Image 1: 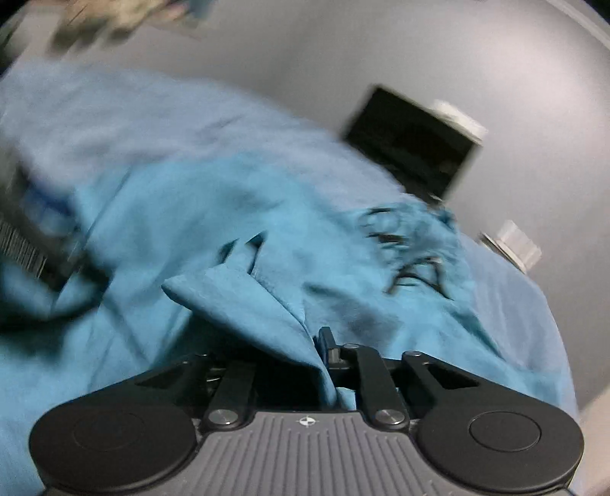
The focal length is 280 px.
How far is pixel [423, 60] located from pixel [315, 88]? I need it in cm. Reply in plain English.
The direct distance between pixel [423, 60] and pixel [315, 88] works out to 93 centimeters.
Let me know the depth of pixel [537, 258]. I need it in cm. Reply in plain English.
The camera's distance to pixel [537, 258] comes out to 154 centimeters.
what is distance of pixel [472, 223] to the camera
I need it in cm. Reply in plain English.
The estimated depth of pixel [472, 223] from the camera is 175 centimeters.
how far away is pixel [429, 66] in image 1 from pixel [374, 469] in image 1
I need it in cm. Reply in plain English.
The estimated distance from pixel [429, 66] in image 1 to pixel [374, 469] in image 1 is 231 centimeters.
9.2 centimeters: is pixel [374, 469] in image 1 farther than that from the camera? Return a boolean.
False
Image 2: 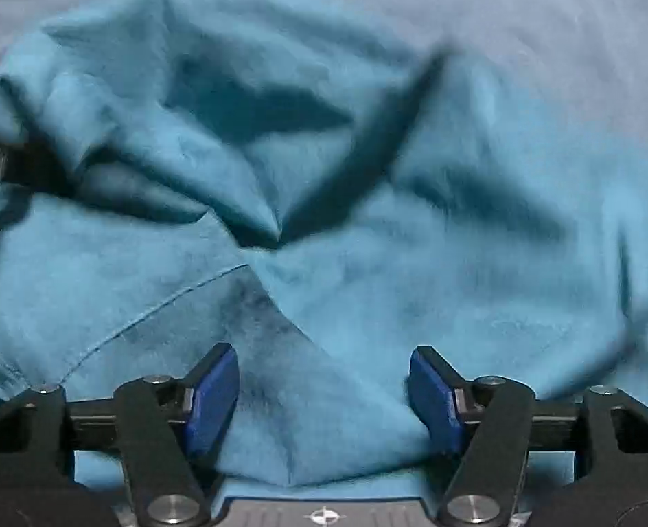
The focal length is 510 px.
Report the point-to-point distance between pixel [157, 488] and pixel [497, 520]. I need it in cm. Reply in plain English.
Pixel [497, 520] lies at a distance from pixel [157, 488] of about 5 centimeters.
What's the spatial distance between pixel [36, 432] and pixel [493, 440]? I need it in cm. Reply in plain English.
distance from pixel [36, 432] to pixel [493, 440] is roughly 7 centimeters
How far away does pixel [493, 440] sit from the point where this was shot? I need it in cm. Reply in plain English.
From the lens, pixel [493, 440] is about 8 centimeters away.
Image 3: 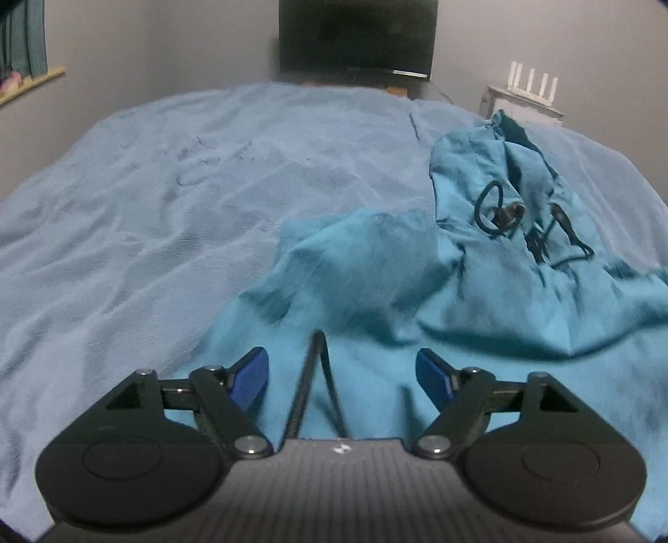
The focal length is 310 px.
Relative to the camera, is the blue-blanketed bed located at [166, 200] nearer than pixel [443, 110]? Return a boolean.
True
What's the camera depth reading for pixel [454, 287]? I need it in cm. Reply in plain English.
Pixel [454, 287] is at a depth of 20 centimeters.
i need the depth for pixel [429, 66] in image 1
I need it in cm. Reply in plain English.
Relative to the camera, pixel [429, 66] in image 1 sits at a depth of 158 centimeters.
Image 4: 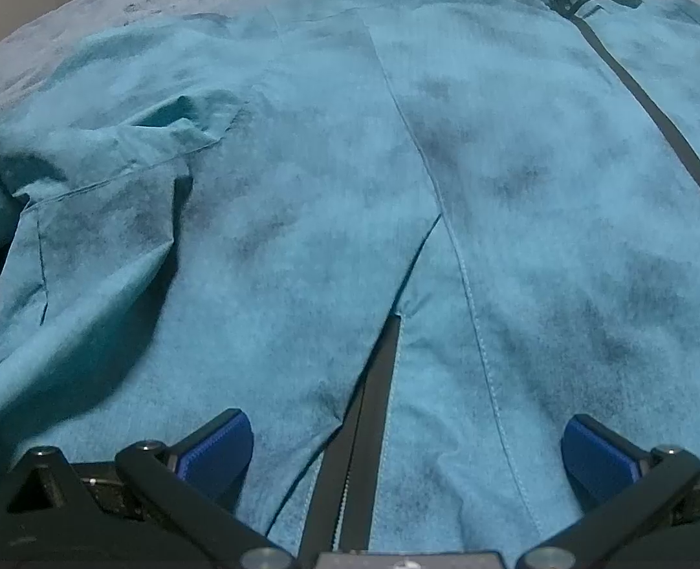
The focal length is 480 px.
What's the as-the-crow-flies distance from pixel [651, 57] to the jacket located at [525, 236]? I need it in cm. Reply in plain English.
From pixel [651, 57] to the jacket located at [525, 236] it is 22 centimeters.
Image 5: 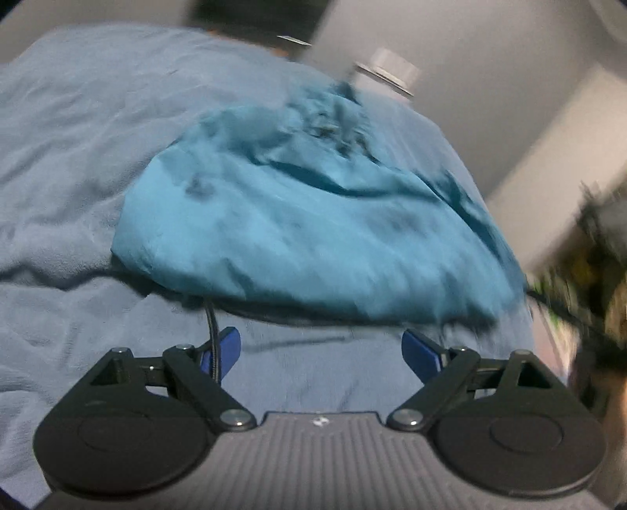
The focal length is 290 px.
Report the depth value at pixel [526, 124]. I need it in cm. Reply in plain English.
Looking through the camera, pixel [526, 124] is about 187 centimeters away.
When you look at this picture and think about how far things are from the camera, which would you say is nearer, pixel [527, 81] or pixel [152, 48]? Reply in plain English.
Measured from the camera, the closer of pixel [527, 81] and pixel [152, 48] is pixel [152, 48].
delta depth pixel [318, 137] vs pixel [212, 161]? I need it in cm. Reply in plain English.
The distance from the camera to pixel [318, 137] minus the distance to pixel [212, 161] comes out to 15 centimeters.
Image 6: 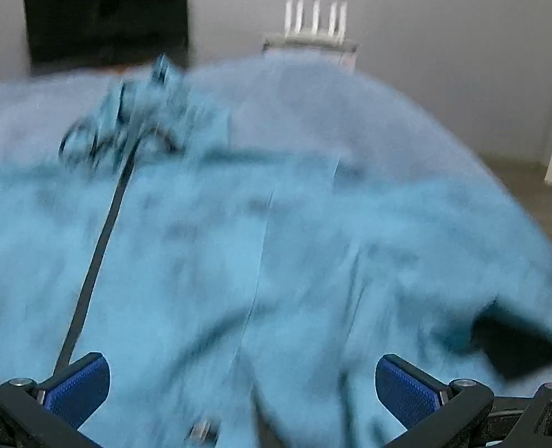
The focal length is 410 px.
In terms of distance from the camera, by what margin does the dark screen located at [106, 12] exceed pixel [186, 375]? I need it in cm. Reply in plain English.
Subtracting the depth of pixel [186, 375] from that of the dark screen located at [106, 12] gives 150 centimeters.
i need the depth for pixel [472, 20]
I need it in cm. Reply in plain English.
Along the camera's viewing axis, pixel [472, 20] is 198 centimeters out.
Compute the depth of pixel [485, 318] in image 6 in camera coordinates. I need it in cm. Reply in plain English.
From the lens, pixel [485, 318] in image 6 is about 27 centimeters away.
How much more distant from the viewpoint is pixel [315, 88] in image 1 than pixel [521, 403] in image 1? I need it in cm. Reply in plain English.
The depth offset of pixel [315, 88] in image 1 relative to pixel [521, 403] in image 1 is 200 centimeters.
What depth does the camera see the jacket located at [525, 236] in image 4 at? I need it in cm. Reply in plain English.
The z-distance from the camera to the jacket located at [525, 236] in image 4 is 17 centimeters.
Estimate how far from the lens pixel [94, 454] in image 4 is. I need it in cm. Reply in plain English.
The depth of pixel [94, 454] in image 4 is 13 centimeters.
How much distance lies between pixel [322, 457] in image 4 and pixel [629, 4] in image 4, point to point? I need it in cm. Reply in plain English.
Taking depth into account, pixel [322, 457] in image 4 and pixel [629, 4] in image 4 are 45 centimeters apart.
